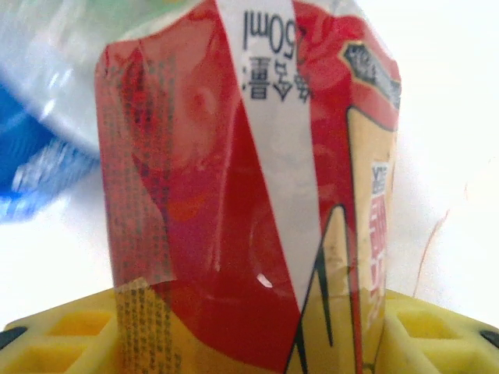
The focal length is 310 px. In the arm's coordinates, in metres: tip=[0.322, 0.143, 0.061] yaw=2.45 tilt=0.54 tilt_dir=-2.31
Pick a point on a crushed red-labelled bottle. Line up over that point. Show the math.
Crushed red-labelled bottle: at (249, 179)
Where the gripper would land: (252, 296)
Error right in the picture ≈ -0.002 m
Error up in the picture ≈ 0.032 m
Picture right, in the arm's axes = (cos(yaw), sin(yaw)) = (cos(2.45), sin(2.45)) = (-0.770, 0.638)
Picture up, in the arm's axes = (-sin(yaw), cos(yaw)) = (-0.638, -0.770)
Move = error right × picture right + error up × picture up = -0.002 × (-0.770, 0.638) + 0.032 × (-0.638, -0.770) = (-0.019, -0.026) m
New position = tip + move = (0.322, 0.143) + (-0.019, -0.026) = (0.303, 0.117) m
Distance to move = √((-0.019)² + (-0.026)²) = 0.032 m
Lined up before the move (within 0.02 m)? 0.032 ≥ 0.02, so no
